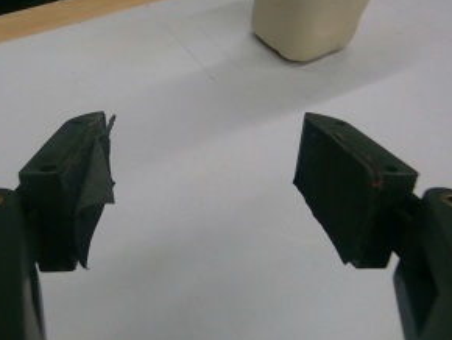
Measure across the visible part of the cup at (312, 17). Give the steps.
Actual size: about 9.6 cm
Edges: (251, 17), (360, 17)
Size in pixels = 360 - 251 = 109 px
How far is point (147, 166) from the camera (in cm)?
24.8
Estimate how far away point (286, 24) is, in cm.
29.1
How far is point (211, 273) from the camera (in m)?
0.199
